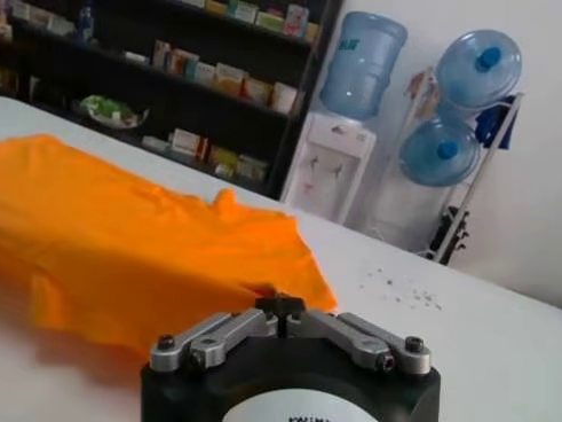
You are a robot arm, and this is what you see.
Q: Estimate depth: the spot at (x=413, y=296).
A: ~53 cm
Q: does the spot at (x=175, y=87) sit further than 400 cm away from the lens
A: No
Q: the camera and the orange cloth @ (x=96, y=229) more than 100 cm apart?
A: No
Q: Report the depth value at the spot at (x=362, y=223).
A: ~204 cm
Q: Does the gap between the lens and the spot at (x=367, y=201) exceed 400 cm?
A: No
Q: Tell me the distance between the spot at (x=390, y=208) and the orange cloth @ (x=96, y=229).
A: ~176 cm
Q: The spot at (x=86, y=115) to the spot at (x=413, y=296), how far?
A: ~195 cm
Q: From the camera, how far is the spot at (x=378, y=206)?
A: ~200 cm
